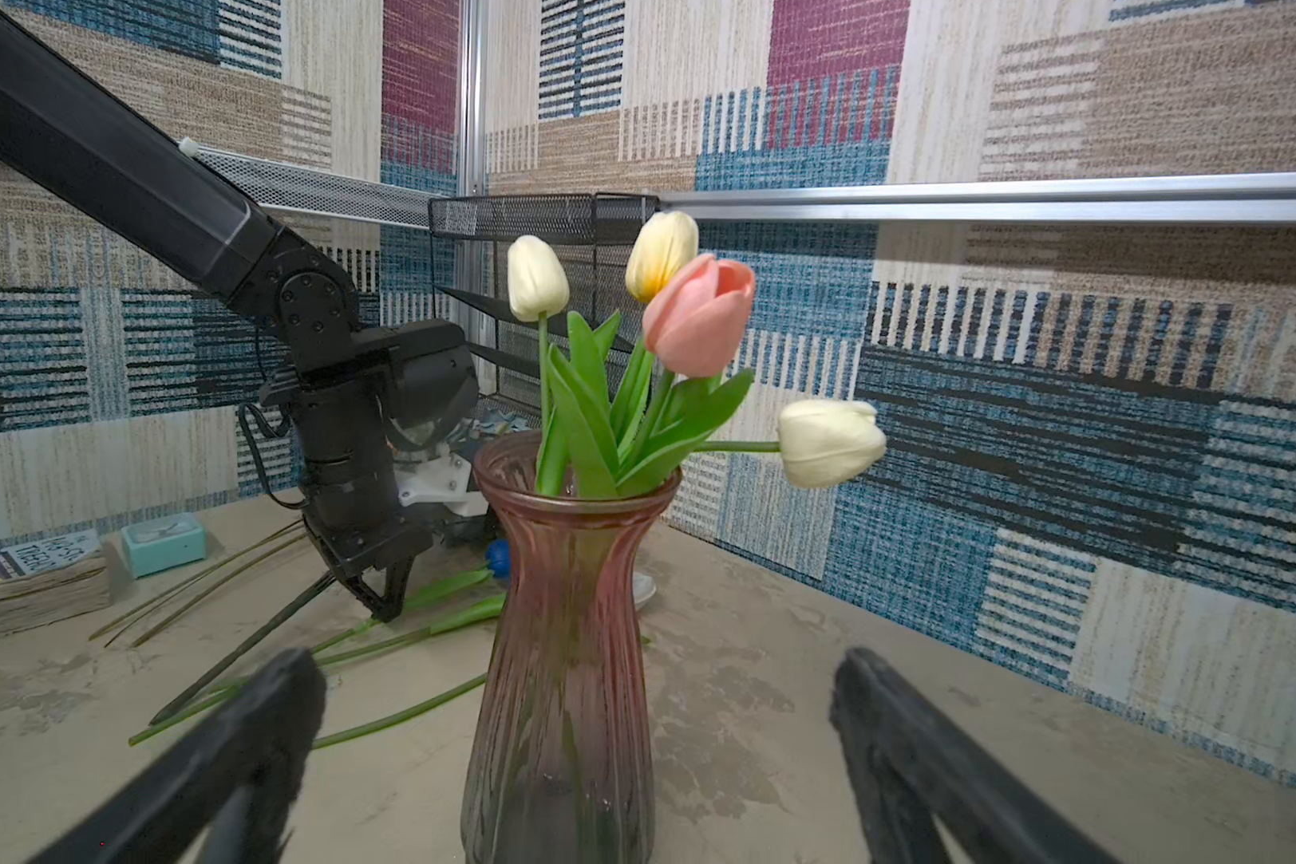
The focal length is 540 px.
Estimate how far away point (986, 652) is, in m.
0.519
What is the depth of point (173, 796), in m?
0.064
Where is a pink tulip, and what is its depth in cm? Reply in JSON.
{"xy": [699, 310], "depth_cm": 17.7}
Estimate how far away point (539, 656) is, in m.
0.246
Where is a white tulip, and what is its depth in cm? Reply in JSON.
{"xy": [832, 439], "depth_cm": 22.3}
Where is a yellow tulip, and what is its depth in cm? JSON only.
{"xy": [667, 237], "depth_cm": 26.1}
